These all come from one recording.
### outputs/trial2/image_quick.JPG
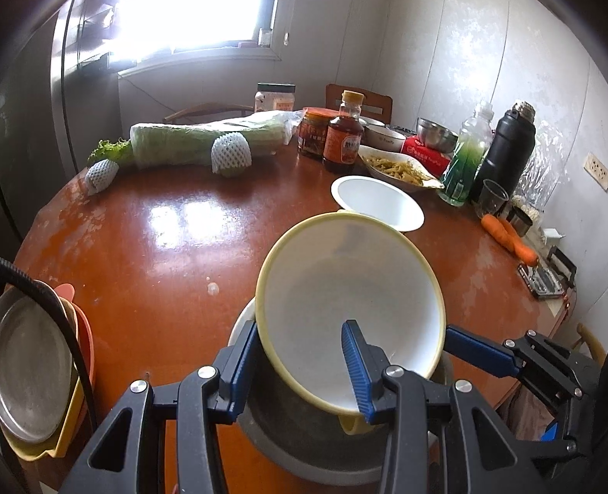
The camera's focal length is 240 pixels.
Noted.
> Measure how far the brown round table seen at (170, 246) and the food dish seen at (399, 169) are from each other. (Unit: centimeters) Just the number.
40.8
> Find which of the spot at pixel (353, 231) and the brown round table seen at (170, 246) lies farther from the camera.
brown round table seen at (170, 246)
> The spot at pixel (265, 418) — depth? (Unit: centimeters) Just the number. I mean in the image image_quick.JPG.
10.2
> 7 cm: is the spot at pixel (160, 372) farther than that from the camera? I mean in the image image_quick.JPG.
yes
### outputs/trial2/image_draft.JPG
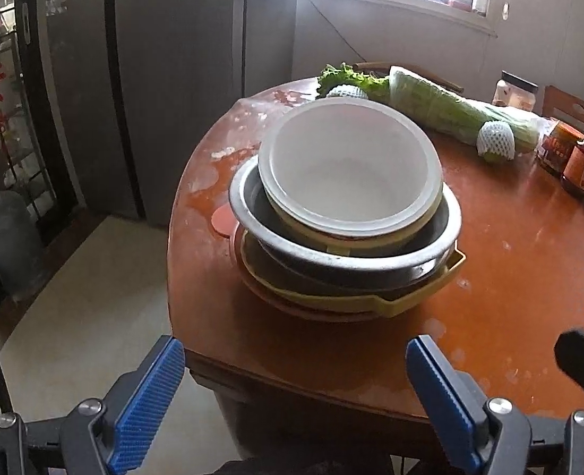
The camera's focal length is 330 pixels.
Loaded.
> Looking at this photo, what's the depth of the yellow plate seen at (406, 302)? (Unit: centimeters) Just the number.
15.5
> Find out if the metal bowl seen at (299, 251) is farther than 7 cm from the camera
yes
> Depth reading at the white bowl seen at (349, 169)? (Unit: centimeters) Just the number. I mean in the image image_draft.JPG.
22.6
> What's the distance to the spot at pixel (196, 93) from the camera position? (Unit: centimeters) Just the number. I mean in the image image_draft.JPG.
93.3
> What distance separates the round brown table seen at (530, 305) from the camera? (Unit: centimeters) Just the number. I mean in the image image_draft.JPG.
22.4
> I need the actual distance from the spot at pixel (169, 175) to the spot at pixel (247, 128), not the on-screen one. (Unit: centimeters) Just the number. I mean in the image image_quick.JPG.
15.3
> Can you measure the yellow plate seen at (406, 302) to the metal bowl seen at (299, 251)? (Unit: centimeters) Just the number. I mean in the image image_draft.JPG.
6.1
